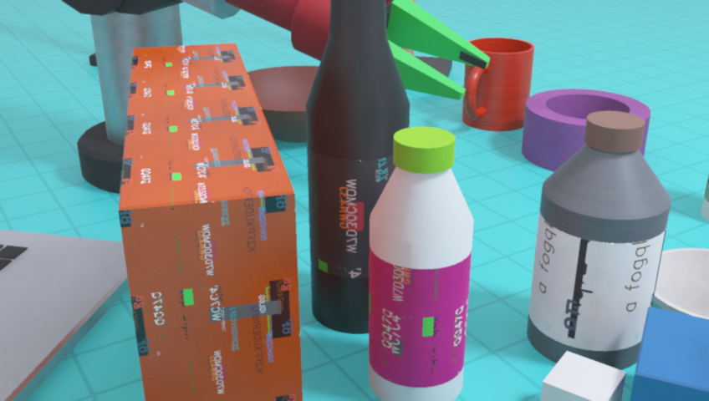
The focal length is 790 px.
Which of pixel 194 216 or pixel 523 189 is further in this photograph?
pixel 523 189

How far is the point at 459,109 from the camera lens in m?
0.89

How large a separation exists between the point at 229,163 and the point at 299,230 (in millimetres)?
330

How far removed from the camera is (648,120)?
71.3 centimetres

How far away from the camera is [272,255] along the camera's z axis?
0.898 ft

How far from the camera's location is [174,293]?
0.890 ft

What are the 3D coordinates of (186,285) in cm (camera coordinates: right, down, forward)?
(-5.7, 2.9, 27.1)

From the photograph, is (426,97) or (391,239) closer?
(391,239)

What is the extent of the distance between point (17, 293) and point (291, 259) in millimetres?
306

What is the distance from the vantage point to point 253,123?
328mm

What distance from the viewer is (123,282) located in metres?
0.53

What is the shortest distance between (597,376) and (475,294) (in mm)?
139

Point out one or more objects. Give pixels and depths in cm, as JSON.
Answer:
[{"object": "bottle", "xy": [419, 272], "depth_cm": 38.8}, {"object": "box", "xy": [208, 232], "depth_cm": 26.5}, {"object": "mug", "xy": [498, 85], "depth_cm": 79.7}]

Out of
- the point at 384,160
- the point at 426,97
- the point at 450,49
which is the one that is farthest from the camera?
the point at 426,97

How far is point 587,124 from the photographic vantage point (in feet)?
1.40

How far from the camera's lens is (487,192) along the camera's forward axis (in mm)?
680

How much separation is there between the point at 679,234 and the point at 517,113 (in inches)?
9.83

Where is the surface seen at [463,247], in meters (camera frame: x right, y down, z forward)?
(0.054, 0.023, 0.393)
